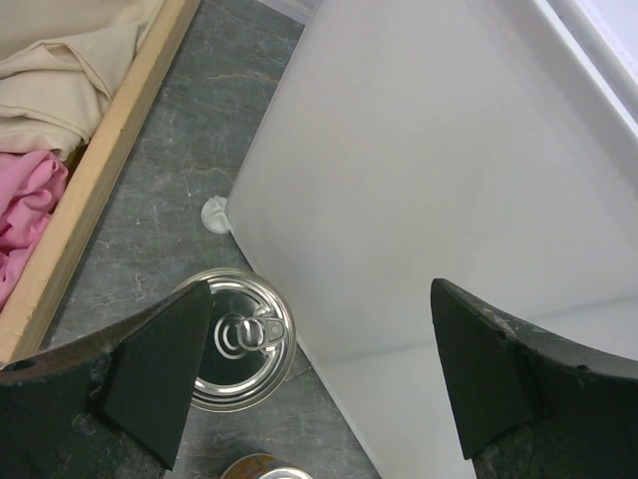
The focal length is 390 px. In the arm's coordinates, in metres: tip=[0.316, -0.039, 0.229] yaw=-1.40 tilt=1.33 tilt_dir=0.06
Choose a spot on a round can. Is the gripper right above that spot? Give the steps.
Round can: pixel (251, 339)
Spot straight below the gripper: (246, 338)
Gap right in the picture: about 0.003 m
Gap up in the picture: about -0.001 m
Picture right, in the arm's axes = (cos(yaw), sin(yaw)) = (cos(-1.40), sin(-1.40)) = (0.170, -0.985)
Picture up, in the arm's axes = (-sin(yaw), cos(yaw)) = (0.985, 0.170)
Move = gap right * picture right + gap up * picture up = 0.003 * (0.170, -0.985) + (-0.001) * (0.985, 0.170) = (0.000, -0.003) m
New position = tip + move = (0.316, -0.039) + (0.000, -0.003) = (0.316, -0.042) m
Distance to move = sqrt(0.000^2 + (-0.003)^2) = 0.003 m
Lined up (within 0.02 m)? 0.003 < 0.02, so yes
